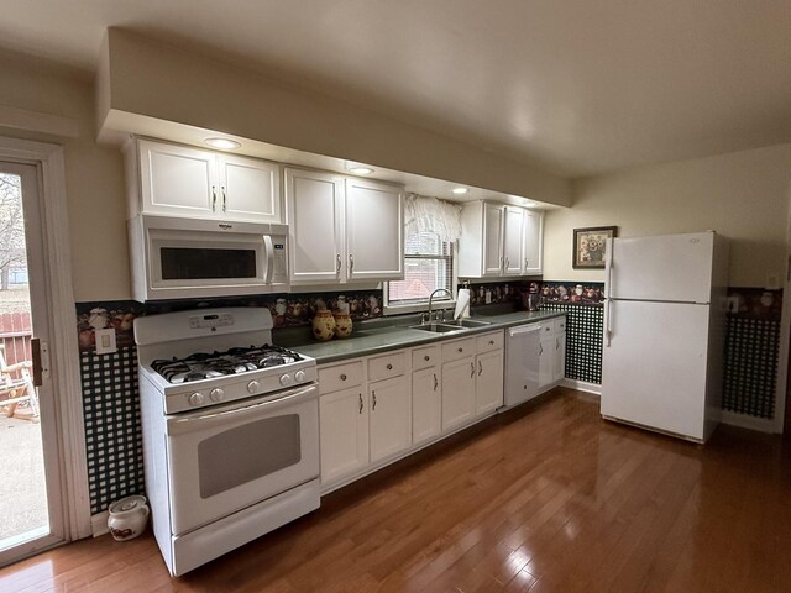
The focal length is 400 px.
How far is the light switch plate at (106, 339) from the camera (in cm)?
212.7
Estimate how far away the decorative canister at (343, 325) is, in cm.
299.2
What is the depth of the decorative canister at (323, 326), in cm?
288.1
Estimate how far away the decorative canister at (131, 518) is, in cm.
211.1
